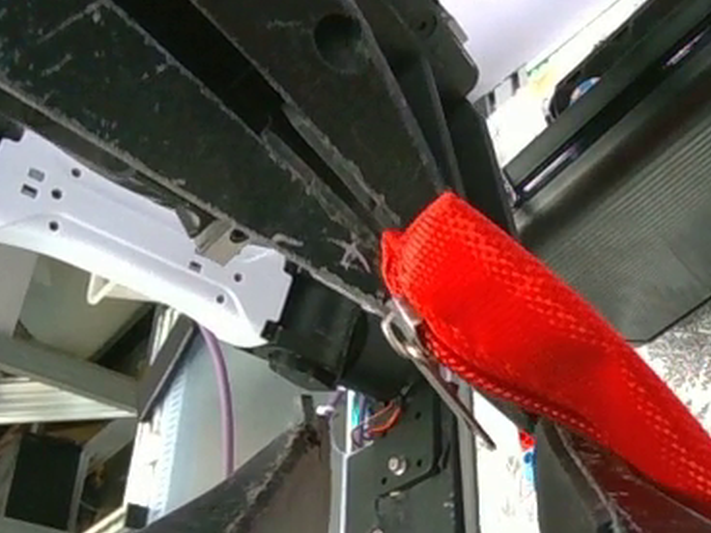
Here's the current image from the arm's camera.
Say how far the spot at pixel (574,176) is from the spot at pixel (648,226). (Unit: centimetres) No need to be exact. 5 centimetres
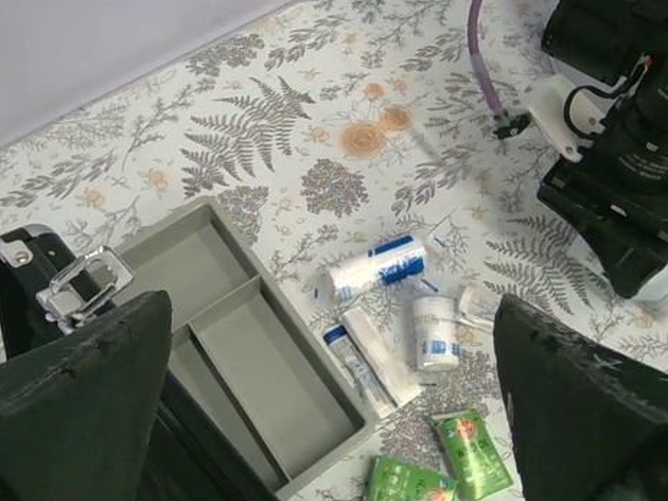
Say how far the spot at pixel (598,198) is from the spot at pixel (544,132). (Unit: centimetres) No need to be exact. 6 centimetres
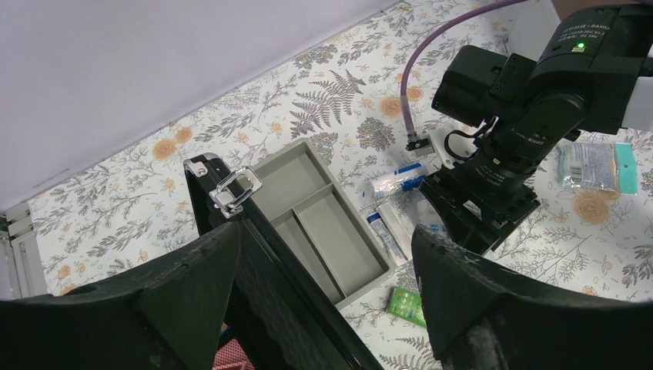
Say how far the spot at pixel (514,314) is from the spot at pixel (626,106). (Unit: centimetres) No need to be exact. 24 centimetres
